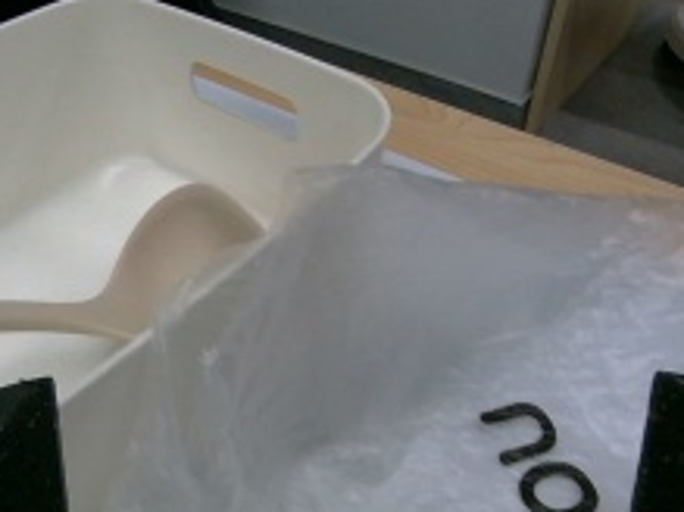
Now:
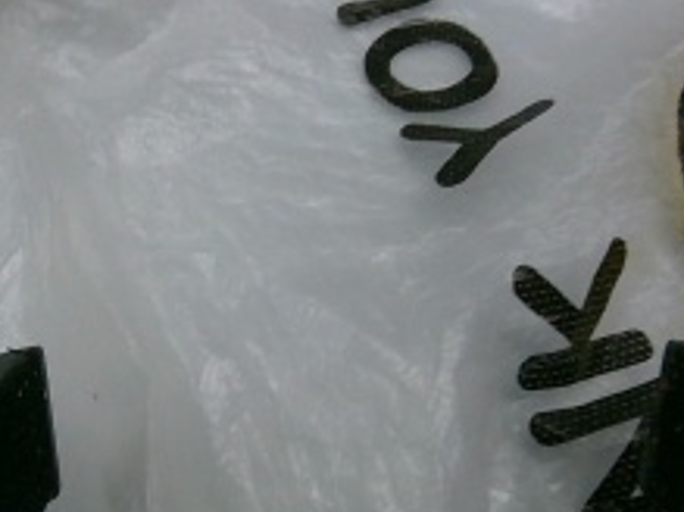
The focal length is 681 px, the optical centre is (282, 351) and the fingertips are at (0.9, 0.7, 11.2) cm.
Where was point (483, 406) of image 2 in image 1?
out of view
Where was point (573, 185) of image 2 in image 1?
out of view
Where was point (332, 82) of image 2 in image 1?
[503, 503]
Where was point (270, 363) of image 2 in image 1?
out of view
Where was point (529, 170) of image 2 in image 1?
out of view
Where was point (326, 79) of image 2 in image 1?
[499, 501]
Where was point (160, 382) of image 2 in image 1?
out of view
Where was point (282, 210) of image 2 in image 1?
out of view
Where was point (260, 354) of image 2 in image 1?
out of view
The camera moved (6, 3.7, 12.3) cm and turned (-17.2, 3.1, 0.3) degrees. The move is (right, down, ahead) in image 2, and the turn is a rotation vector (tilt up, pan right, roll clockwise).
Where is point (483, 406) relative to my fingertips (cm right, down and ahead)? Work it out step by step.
In image 1: out of view, so can't triangulate
Estimated depth ≈ 11.6 cm
Right of the camera = (x - centre x) · depth / focal length = (483 - 282) · 11.6 / 681 = 3.4 cm
Down from the camera = (y - centre y) · depth / focal length = (406 - 351) · 11.6 / 681 = 0.9 cm
Offset = (right, down, depth) - fingertips = (3.4, 0.9, 11.6) - (0.9, 0.7, 11.2) = (2.5, 0.2, 0.4) cm
Is that point where the fingertips would close? maybe
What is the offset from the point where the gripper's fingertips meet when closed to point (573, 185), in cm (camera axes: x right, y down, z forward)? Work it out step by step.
In image 1: out of view, so can't triangulate
Estimated depth ≈ 13.3 cm
Right of the camera = (x - centre x) · depth / focal length = (573 - 282) · 13.3 / 681 = 5.7 cm
Down from the camera = (y - centre y) · depth / focal length = (185 - 351) · 13.3 / 681 = -3.2 cm
Offset = (right, down, depth) - fingertips = (5.7, -3.2, 13.3) - (0.9, 0.7, 11.2) = (4.8, -3.9, 2.1) cm
Is that point where the fingertips would close? no
